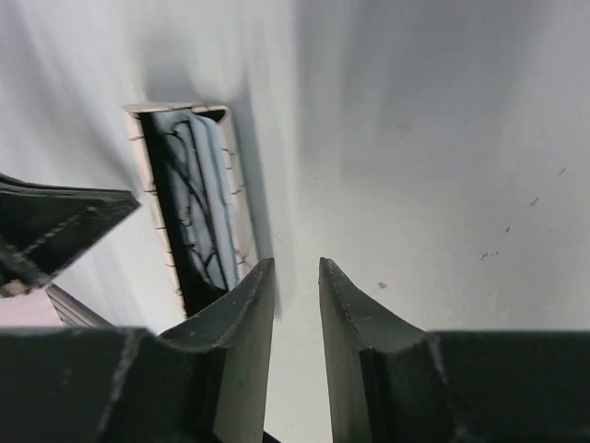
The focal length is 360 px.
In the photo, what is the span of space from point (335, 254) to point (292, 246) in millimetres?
31

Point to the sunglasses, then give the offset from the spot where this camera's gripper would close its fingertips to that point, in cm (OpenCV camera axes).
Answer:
[198,189], offset (-6.5, -4.0, 8.9)

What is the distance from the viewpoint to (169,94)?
22.6 cm

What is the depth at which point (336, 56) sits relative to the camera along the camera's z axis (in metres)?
0.154

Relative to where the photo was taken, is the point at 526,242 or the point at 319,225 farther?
the point at 319,225

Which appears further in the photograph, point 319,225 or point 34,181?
point 34,181

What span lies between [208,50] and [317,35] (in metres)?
0.069

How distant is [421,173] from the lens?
0.507 ft

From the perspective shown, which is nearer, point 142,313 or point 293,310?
point 293,310

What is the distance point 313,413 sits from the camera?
0.297 metres

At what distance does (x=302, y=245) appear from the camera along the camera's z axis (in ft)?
0.709

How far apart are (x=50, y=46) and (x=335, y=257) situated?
280mm

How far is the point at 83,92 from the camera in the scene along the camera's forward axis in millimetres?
284

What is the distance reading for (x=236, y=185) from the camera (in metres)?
0.218

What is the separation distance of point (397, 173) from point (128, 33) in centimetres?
18.9

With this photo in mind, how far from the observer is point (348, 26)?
0.476 feet

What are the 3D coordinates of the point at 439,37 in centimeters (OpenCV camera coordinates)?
(5.0, -6.7, 12.9)

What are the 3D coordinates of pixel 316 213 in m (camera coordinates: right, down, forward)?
(0.010, -0.006, 0.199)
